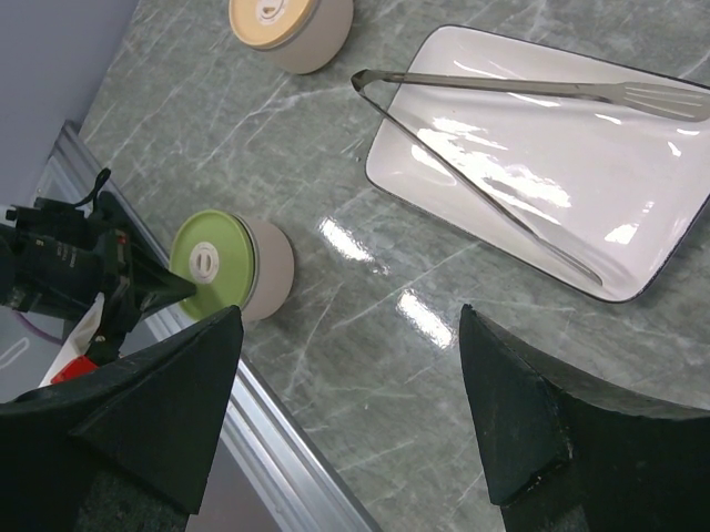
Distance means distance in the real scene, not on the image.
Pixel column 564, row 164 and pixel column 63, row 108 are 0.799 metres apart.
Pixel column 521, row 204 and pixel column 679, row 297 are 0.127 metres apart.
Pixel column 628, row 32 and pixel column 208, row 426 are 0.395 metres apart.
